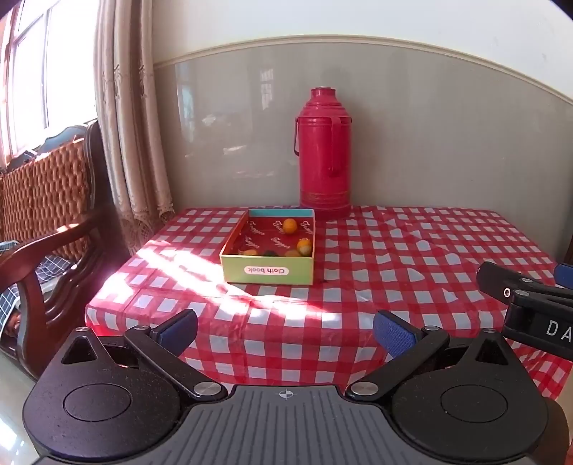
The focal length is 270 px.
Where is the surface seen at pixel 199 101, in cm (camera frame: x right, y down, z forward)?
(-28.1, -47.2, 74.5)

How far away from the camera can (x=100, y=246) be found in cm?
79.4

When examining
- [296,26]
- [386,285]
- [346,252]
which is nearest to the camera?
[386,285]

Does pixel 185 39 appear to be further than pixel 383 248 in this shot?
Yes

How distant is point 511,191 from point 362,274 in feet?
2.56

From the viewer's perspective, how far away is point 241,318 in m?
0.40

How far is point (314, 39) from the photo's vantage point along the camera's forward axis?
61.9 cm

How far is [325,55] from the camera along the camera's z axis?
2.100 feet

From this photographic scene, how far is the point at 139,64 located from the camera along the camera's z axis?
2.000 feet

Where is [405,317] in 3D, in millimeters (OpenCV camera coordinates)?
(180, 107, 368)

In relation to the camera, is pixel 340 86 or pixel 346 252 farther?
pixel 340 86

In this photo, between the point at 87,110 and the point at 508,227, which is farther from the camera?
the point at 87,110

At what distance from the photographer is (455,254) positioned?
1.656 ft

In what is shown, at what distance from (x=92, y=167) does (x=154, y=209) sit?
293 mm

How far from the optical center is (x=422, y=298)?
409mm

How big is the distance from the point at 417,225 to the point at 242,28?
0.80 metres

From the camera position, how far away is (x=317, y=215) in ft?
2.36

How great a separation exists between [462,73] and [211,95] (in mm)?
822

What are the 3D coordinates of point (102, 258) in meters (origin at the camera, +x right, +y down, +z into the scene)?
(-0.658, 0.041, 0.797)

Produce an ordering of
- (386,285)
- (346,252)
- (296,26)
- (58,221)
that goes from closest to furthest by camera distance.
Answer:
(386,285) → (346,252) → (296,26) → (58,221)

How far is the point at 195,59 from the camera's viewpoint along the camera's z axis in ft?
2.22

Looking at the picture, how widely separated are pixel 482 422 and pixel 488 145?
38.73 inches

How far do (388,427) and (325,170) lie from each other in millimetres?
662
